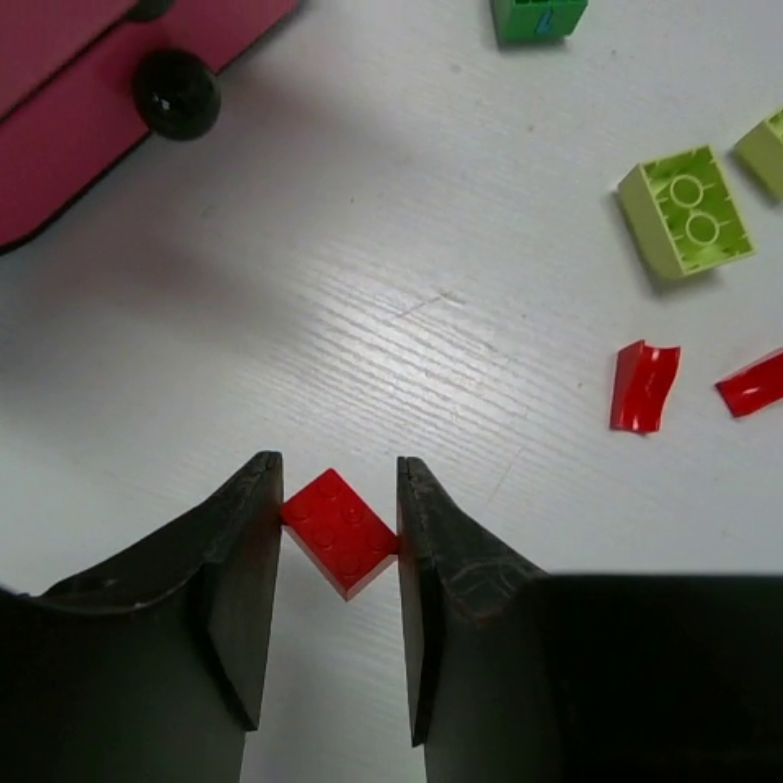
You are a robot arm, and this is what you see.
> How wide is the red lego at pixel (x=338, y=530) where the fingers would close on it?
roughly 0.7 inches
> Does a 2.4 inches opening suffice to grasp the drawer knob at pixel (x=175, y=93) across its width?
yes
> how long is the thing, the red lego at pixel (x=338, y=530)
roughly 1.0 inches
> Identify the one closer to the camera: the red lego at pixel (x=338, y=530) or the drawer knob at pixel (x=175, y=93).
the red lego
